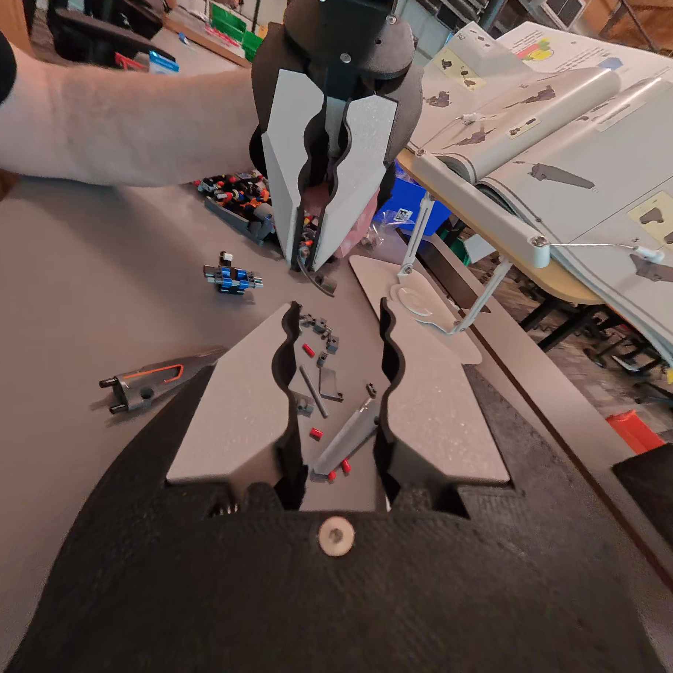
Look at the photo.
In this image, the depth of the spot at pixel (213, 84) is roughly 10.1 in.
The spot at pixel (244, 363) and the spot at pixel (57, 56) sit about 88.0 in from each other.
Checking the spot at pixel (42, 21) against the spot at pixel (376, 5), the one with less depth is the spot at pixel (376, 5).
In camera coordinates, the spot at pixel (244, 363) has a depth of 3.7 in.
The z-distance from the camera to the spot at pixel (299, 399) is 9.9 in.
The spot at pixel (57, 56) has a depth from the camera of 54.2 in.
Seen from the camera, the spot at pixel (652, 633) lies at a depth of 9.7 in.
